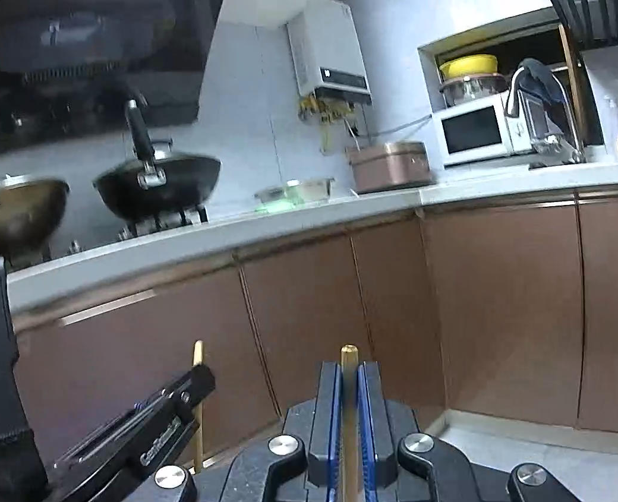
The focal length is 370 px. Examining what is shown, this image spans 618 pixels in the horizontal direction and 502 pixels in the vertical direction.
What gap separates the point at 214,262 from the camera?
1.937 ft

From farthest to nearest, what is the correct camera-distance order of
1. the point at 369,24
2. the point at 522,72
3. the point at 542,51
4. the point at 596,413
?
the point at 369,24 → the point at 542,51 → the point at 522,72 → the point at 596,413

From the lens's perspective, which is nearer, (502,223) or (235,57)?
(502,223)

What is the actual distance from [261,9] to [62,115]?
2.771 ft

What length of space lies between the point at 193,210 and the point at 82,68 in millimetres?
510

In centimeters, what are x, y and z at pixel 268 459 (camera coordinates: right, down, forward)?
(-1.0, 4.7, 7.4)

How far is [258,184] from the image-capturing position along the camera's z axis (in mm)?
1336

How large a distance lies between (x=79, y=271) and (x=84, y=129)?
2.285ft

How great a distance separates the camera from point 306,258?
72.0 cm

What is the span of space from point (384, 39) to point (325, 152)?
2.185ft

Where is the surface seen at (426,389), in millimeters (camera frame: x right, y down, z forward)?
(345, 409, 987)

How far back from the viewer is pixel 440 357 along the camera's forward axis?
103.8 centimetres

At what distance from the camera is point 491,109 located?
1.223 metres

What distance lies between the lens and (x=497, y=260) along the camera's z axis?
853 mm

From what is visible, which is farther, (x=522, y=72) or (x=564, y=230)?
(x=522, y=72)

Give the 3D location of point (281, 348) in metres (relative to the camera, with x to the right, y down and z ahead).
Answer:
(-0.052, 0.181, 0.666)

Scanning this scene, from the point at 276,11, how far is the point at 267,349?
1296mm

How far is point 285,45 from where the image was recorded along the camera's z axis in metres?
1.433

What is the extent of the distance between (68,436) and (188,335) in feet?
0.849

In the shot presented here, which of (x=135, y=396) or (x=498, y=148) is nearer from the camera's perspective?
(x=135, y=396)

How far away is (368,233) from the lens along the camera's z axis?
33.28 inches

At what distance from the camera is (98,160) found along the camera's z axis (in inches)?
37.76

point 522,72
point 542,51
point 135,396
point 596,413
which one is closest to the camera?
point 135,396
